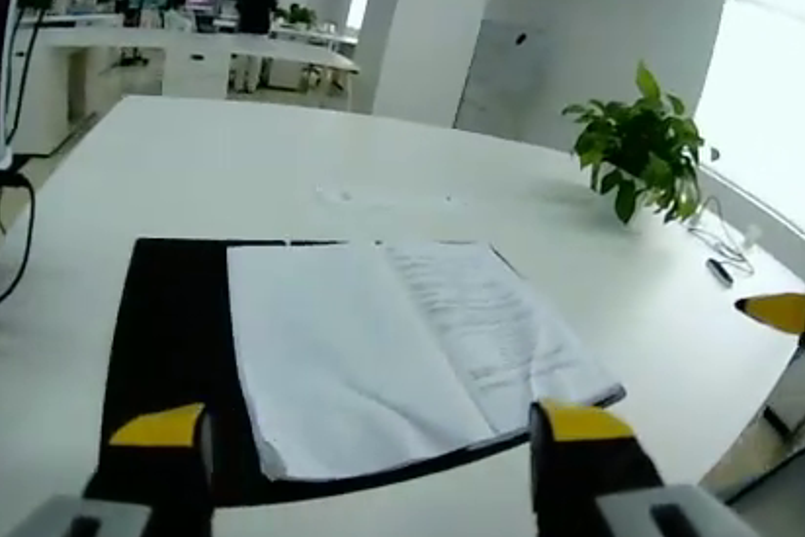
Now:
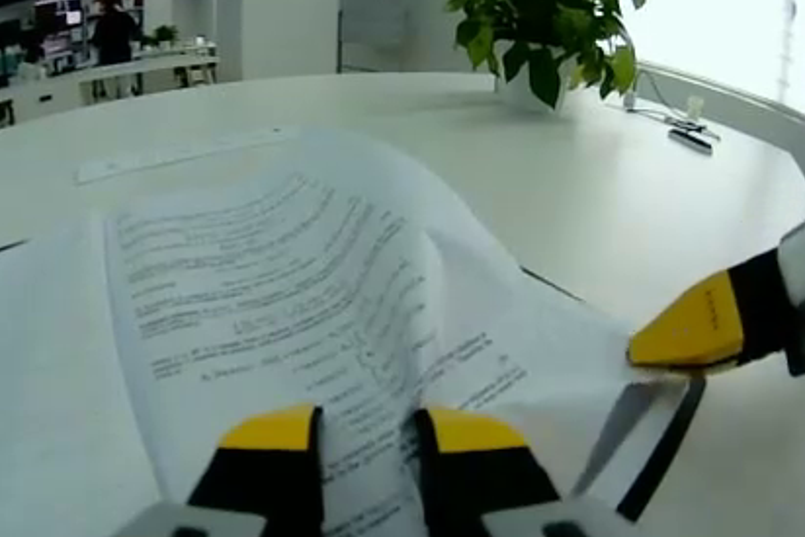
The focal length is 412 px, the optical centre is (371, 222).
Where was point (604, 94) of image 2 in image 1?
[667, 221]
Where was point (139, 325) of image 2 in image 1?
[427, 311]
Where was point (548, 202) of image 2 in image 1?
[593, 297]
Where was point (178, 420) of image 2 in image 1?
[454, 348]
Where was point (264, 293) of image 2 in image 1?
[474, 310]
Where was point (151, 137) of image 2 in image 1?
[362, 173]
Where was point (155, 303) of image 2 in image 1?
[431, 302]
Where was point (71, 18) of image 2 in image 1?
out of view
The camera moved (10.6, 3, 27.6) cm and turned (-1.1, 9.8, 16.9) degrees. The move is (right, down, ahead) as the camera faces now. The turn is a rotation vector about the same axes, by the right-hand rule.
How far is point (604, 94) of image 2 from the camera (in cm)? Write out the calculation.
Match in image 1: (667, 221)
Lens distortion: too large to triangulate
Depth by eye ~ 68.0 cm
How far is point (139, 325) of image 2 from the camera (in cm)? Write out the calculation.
Match in image 1: (427, 311)
Lens distortion: too large to triangulate
Depth by eye ~ 14.8 cm
